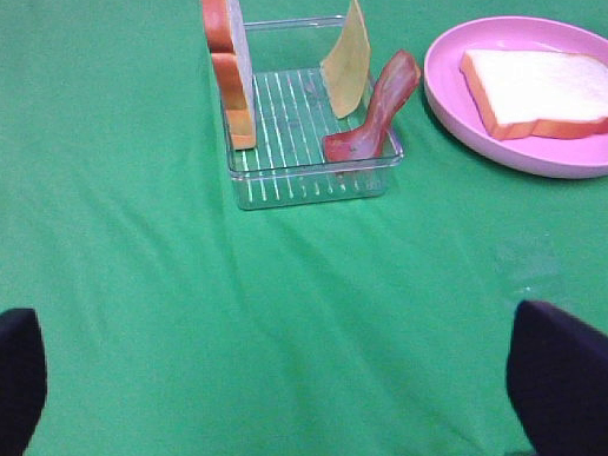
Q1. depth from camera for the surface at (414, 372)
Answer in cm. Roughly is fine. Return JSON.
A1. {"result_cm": 39}

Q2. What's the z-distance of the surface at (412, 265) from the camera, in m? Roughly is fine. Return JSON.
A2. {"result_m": 0.44}

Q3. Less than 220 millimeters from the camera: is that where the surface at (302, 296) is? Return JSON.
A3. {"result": false}

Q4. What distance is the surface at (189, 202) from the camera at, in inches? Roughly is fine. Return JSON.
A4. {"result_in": 18}

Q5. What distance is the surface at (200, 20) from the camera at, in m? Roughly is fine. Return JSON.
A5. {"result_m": 0.62}

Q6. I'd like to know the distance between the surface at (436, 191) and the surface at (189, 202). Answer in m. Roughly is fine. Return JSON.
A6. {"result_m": 0.20}

